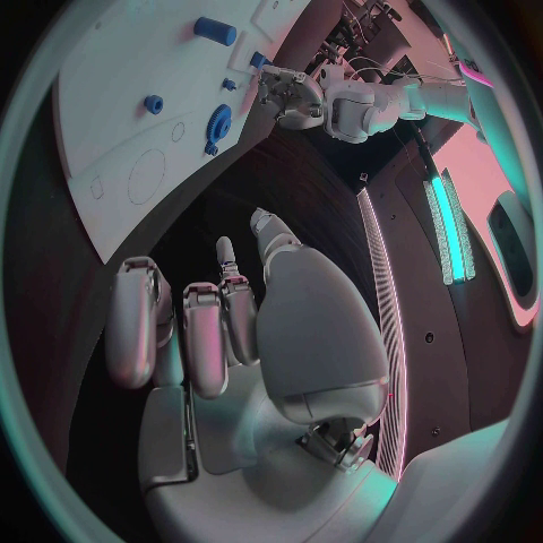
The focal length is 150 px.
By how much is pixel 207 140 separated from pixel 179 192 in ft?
0.333

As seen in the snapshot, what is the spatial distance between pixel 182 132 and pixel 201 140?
0.063m

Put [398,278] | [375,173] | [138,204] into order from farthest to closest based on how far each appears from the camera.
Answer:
[375,173] > [398,278] > [138,204]

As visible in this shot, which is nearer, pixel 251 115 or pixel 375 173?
pixel 251 115

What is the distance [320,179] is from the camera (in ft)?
5.215

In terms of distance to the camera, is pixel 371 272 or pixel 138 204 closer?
pixel 138 204

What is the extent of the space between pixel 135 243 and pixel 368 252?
6.575 ft

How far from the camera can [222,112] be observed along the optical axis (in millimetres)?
194

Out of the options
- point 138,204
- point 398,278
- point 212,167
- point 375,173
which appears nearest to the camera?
point 138,204

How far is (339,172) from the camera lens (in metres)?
2.118

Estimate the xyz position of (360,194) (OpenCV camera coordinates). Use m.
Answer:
(1.555, -1.039, 2.161)

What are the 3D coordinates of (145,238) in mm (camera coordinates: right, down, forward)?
(-218, -47, 217)

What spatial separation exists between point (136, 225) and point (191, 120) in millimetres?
147

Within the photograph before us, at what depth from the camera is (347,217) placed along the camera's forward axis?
1603mm

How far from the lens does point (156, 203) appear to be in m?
0.190

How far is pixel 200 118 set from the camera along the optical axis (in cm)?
17.1

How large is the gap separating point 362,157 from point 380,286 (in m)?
1.706

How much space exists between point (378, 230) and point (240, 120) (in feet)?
6.351

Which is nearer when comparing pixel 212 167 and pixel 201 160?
pixel 201 160

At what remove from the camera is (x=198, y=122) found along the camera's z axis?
0.173m

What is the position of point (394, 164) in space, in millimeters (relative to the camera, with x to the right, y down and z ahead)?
(1906, -1288, 1608)

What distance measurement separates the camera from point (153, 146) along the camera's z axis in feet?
0.404

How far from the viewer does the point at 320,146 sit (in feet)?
6.523
